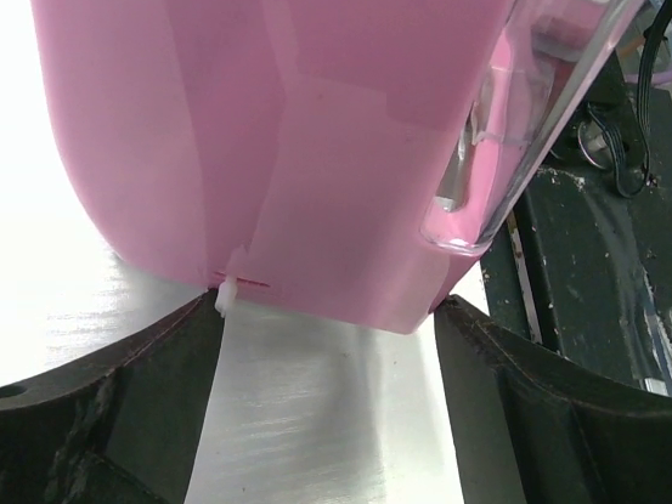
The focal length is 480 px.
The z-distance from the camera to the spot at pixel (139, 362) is 9.3 centimetres.
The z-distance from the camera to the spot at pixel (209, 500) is 14.9 centimetres.
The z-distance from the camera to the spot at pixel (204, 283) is 14.5 centimetres.
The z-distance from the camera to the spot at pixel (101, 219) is 12.3 centimetres.
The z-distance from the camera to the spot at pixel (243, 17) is 7.1 centimetres.
